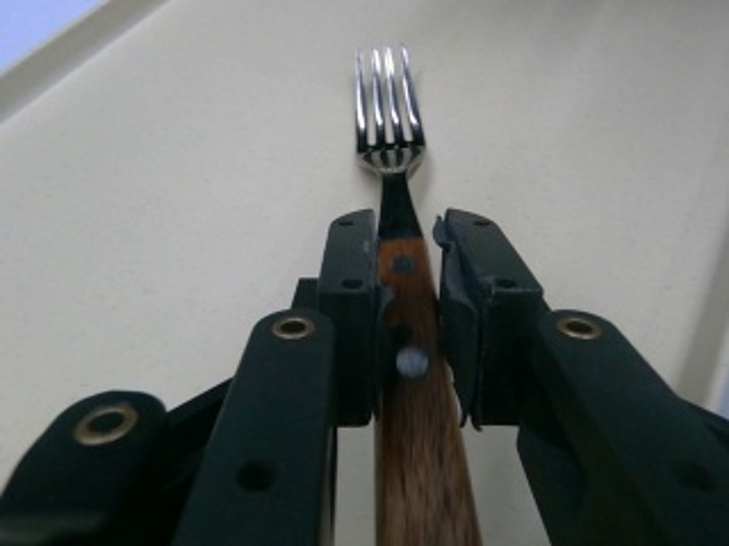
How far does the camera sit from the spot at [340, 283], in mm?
The camera is 84 millimetres from the spot at [340, 283].
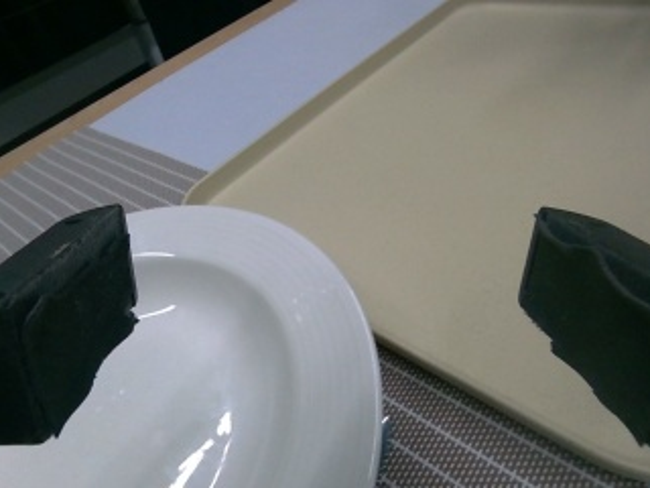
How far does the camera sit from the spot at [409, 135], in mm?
The camera is 296 millimetres from the spot at [409, 135].
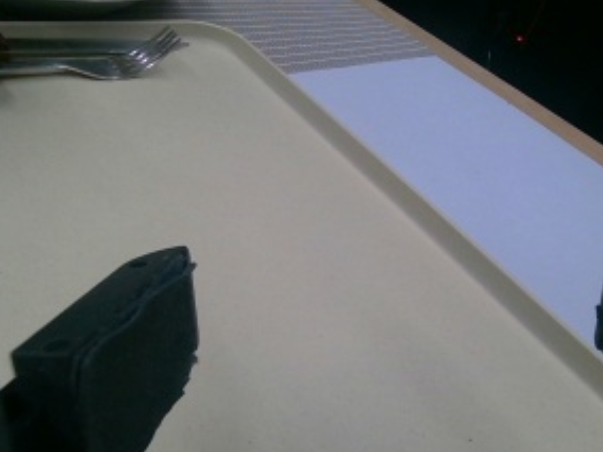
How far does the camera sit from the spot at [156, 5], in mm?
The camera is 380 millimetres from the spot at [156, 5].
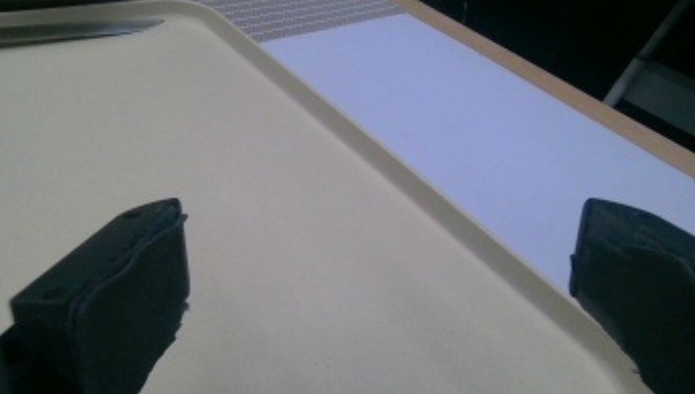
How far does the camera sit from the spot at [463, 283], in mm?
The camera is 206 millimetres from the spot at [463, 283].
